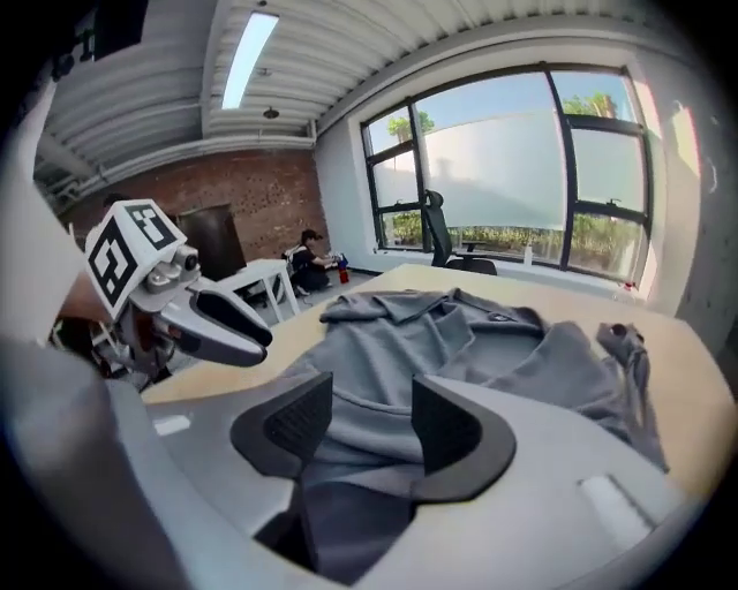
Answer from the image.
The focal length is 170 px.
In this picture, how far from the camera is the office chair at pixel column 443, row 242?
(a) 3.18 m
(b) 0.95 m
(c) 1.42 m
(d) 2.13 m
(c) 1.42 m

Depth of the brick wall at pixel column 248, row 196 from the viewer?
(a) 2.20 m
(b) 3.93 m
(a) 2.20 m

how far is point column 400, row 338 from the brick wall at pixel column 248, row 196 in real life
(a) 11.13 m
(b) 20.68 m
(c) 3.23 m
(d) 5.99 m
(c) 3.23 m

I want the one farther from the camera, point column 397, row 158 or the grey shirt at pixel column 484, row 346.
(a) the grey shirt at pixel column 484, row 346
(b) point column 397, row 158
(b) point column 397, row 158

which of point column 400, row 338 and point column 269, row 232 does the camera see from farther away
(a) point column 269, row 232
(b) point column 400, row 338
(a) point column 269, row 232

Work out how far point column 288, row 222 is from the camera's viewpoint.
(a) 2.78 m
(b) 1.81 m
(c) 1.18 m
(d) 0.77 m
(a) 2.78 m

How far does the camera sit from point column 227, row 338?
(a) 0.24 m
(b) 0.12 m
(c) 0.98 m
(d) 0.48 m
(b) 0.12 m

